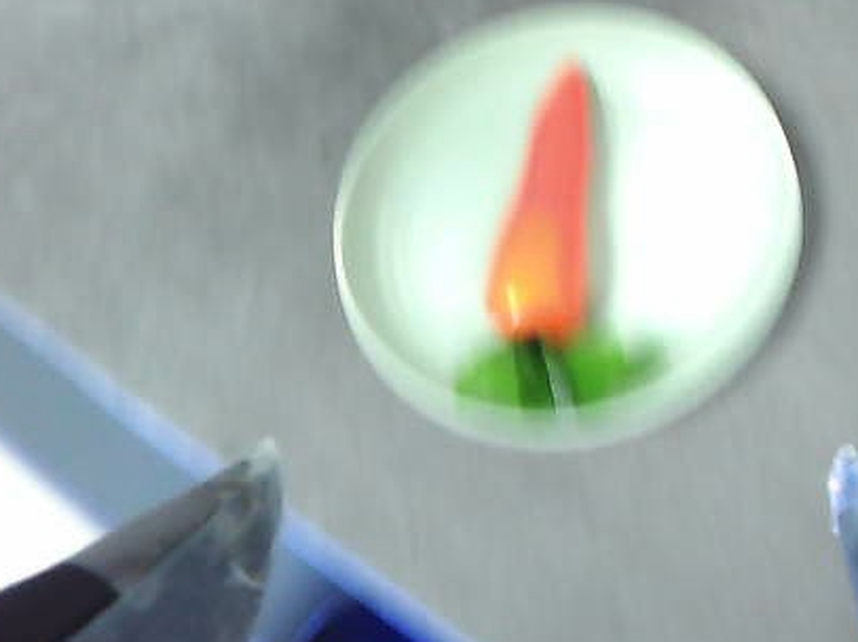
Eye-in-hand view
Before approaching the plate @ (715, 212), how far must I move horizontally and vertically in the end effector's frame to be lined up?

6.7 centimetres right, then 4.4 centimetres down

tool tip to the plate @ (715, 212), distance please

29.1 centimetres

